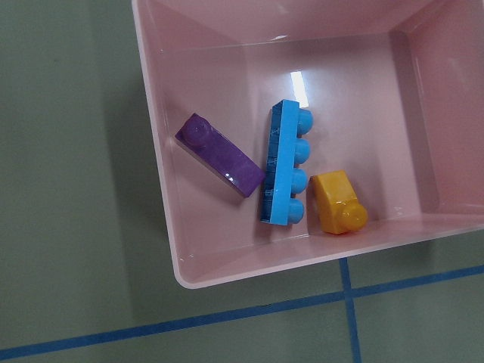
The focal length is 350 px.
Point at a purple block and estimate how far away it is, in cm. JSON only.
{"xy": [197, 134], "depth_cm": 32.4}
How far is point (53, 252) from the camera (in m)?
0.35
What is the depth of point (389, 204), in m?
0.41
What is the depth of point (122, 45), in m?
0.37
